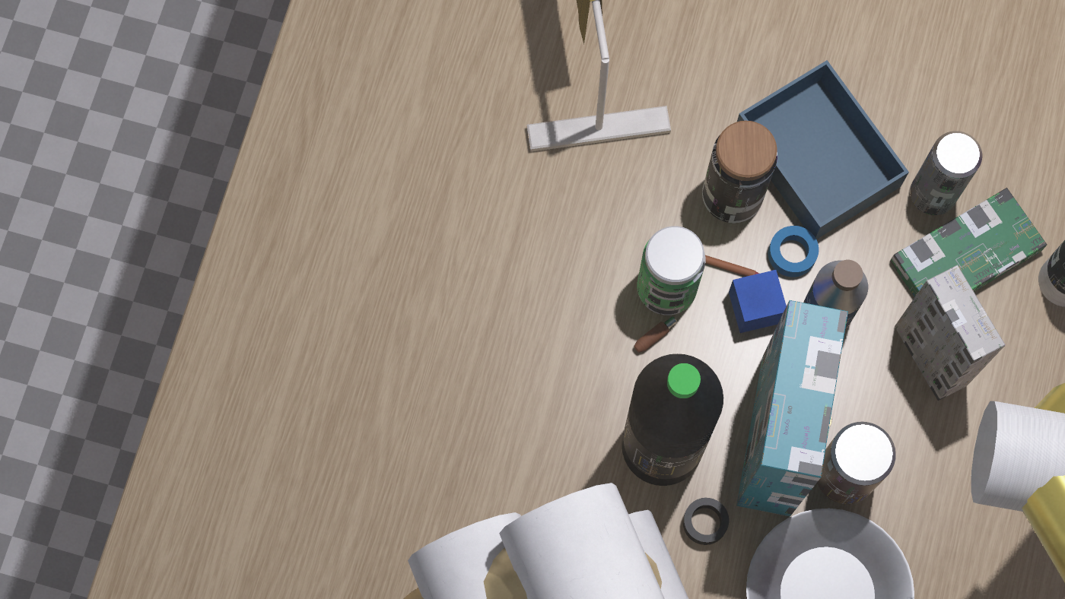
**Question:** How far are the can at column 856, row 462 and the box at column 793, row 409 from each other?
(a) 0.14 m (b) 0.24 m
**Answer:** (a)

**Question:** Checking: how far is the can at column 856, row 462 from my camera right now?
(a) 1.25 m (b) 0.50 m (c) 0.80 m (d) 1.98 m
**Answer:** (d)

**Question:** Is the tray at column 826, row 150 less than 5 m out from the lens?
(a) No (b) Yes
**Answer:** (b)

